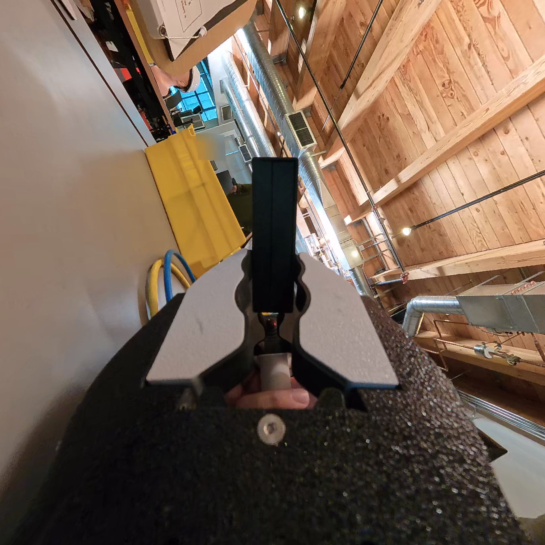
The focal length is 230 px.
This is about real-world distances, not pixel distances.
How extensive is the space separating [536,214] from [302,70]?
380.8cm

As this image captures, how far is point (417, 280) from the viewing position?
151.03 inches

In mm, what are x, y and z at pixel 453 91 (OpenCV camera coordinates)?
(1811, -1805, 2284)

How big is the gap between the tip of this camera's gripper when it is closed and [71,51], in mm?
336

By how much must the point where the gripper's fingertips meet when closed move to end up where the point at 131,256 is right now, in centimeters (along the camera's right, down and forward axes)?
(-11.0, -0.2, 3.5)

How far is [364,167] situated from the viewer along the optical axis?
3.92 meters

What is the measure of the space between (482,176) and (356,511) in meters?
3.32

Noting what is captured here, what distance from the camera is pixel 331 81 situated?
3841 mm

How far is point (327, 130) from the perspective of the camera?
4.36 m

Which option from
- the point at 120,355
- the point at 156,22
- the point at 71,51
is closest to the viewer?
the point at 120,355

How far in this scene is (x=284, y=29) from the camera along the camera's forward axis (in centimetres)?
415.3

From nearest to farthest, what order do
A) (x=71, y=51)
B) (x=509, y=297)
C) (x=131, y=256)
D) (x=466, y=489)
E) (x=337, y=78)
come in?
(x=466, y=489) < (x=131, y=256) < (x=71, y=51) < (x=509, y=297) < (x=337, y=78)

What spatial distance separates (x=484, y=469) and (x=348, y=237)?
4275 millimetres

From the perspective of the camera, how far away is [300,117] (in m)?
3.97

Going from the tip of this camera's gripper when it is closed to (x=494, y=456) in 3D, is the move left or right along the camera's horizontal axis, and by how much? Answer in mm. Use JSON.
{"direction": "right", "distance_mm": 536}

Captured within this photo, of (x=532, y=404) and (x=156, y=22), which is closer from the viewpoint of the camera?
(x=156, y=22)

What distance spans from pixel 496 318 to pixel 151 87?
10.945 ft

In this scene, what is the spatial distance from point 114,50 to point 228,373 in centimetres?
364.7

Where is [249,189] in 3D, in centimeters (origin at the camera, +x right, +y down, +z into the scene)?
(-22.0, -79.0, 217.6)

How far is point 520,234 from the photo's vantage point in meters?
2.26

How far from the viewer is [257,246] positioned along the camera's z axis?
0.399 ft

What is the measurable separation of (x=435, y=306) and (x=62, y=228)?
10.456 feet

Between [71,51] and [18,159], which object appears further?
[71,51]

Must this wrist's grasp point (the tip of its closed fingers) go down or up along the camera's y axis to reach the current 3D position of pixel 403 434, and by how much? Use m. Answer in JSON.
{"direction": "down", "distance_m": 0.045}

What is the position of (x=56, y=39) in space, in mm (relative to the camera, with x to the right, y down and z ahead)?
(-207, -224, 220)

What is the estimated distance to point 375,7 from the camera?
8.785 feet

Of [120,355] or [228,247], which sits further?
[228,247]
